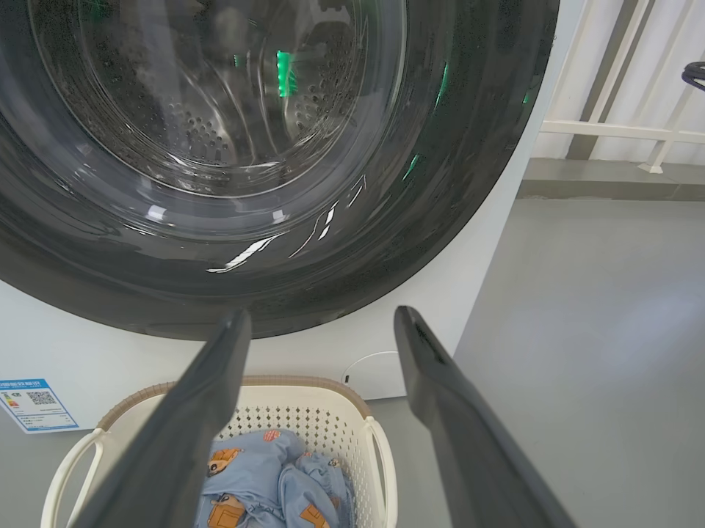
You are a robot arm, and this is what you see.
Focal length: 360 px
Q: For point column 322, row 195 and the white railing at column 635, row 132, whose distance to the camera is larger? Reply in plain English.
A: Between point column 322, row 195 and the white railing at column 635, row 132, the more distant from the lens is the white railing at column 635, row 132.
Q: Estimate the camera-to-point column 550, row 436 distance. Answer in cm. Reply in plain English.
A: The z-distance from the camera to point column 550, row 436 is 54.9 centimeters.
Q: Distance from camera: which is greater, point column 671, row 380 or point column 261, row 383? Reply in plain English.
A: Measured from the camera, the farther of point column 671, row 380 and point column 261, row 383 is point column 671, row 380.
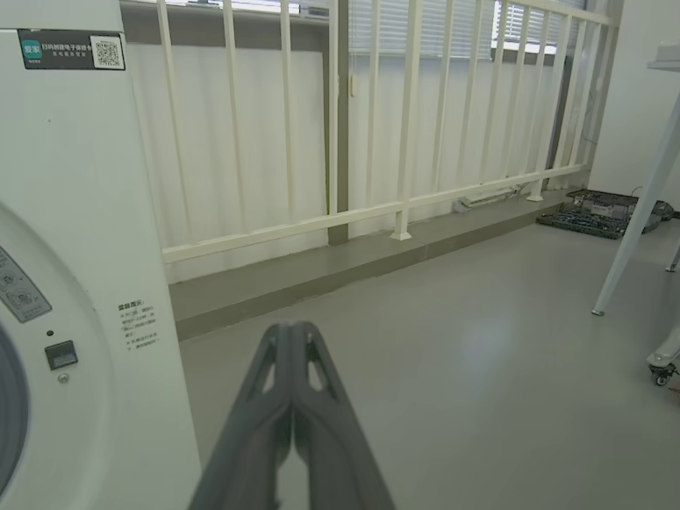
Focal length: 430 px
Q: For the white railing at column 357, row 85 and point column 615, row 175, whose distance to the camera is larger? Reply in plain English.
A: Between the white railing at column 357, row 85 and point column 615, row 175, the more distant from the lens is point column 615, row 175.
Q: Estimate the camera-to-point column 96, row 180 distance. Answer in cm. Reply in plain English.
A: The z-distance from the camera to point column 96, row 180 is 31.1 centimeters.
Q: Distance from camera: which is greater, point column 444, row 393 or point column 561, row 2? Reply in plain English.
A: Measured from the camera, the farther of point column 444, row 393 and point column 561, row 2 is point column 561, row 2.
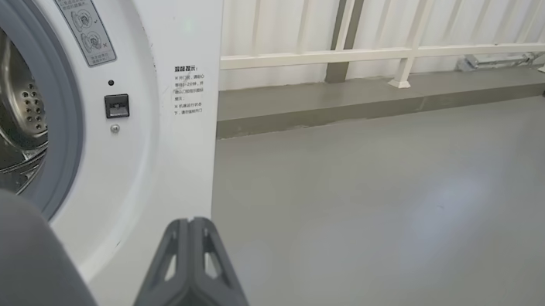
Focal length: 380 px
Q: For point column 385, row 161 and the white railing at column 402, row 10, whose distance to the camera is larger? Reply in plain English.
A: Between point column 385, row 161 and the white railing at column 402, row 10, the more distant from the lens is the white railing at column 402, row 10.
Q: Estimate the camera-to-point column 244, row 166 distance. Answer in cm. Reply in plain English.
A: The z-distance from the camera to point column 244, row 166 is 116.2 centimeters.
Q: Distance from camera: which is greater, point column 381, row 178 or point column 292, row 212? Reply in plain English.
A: Measured from the camera, the farther of point column 381, row 178 and point column 292, row 212 is point column 381, row 178.
